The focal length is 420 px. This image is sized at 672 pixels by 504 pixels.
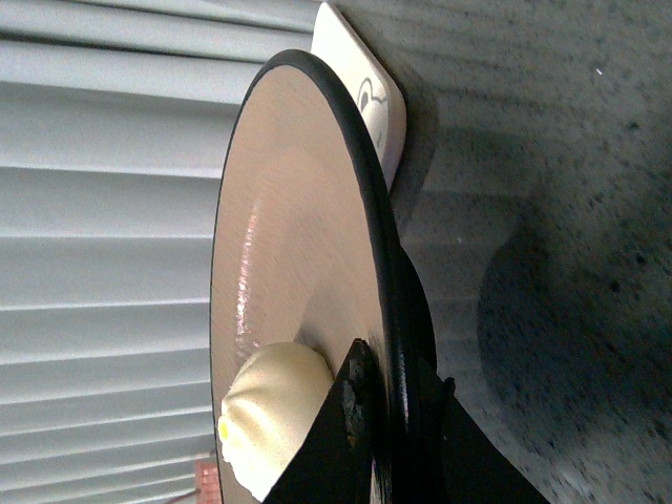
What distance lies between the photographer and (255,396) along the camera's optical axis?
14.1 centimetres

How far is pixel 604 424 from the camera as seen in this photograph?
119mm

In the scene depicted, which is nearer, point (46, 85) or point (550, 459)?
point (550, 459)

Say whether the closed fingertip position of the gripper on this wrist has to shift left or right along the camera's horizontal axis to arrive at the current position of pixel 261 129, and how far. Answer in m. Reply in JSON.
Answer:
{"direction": "left", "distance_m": 0.040}

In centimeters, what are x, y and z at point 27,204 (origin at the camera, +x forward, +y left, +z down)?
(54.6, 40.7, -7.0)

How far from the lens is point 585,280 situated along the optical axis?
4.94 inches

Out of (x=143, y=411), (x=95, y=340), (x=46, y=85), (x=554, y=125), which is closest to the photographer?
(x=554, y=125)

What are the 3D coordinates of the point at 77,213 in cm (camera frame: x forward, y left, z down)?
(57.0, 35.6, -6.0)

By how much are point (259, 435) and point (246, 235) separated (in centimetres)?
11.9

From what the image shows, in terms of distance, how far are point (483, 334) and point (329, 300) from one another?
0.07m

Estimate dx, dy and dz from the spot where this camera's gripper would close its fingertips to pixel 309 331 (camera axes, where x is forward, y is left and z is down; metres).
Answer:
(0.077, 0.019, 0.009)

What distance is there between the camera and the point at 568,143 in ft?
0.43

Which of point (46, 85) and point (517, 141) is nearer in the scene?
point (517, 141)

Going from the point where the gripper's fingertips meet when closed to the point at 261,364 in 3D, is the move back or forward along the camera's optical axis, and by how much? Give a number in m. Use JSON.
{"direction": "forward", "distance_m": 0.050}

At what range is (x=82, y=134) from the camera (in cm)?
50.0

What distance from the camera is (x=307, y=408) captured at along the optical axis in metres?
0.13

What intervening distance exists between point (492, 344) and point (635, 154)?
8.8cm

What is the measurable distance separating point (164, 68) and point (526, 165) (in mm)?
455

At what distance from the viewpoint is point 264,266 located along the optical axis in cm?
21.9

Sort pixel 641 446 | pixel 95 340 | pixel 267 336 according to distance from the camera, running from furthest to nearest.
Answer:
pixel 95 340 → pixel 267 336 → pixel 641 446

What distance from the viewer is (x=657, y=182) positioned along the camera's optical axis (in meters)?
0.10

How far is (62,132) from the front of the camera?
492 mm

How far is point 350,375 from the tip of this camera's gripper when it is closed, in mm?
19

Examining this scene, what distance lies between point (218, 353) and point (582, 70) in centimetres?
23.8

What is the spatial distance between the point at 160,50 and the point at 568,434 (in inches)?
20.44

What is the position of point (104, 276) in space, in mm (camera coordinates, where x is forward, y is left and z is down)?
(676, 377, 32)

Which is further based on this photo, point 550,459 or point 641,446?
point 550,459
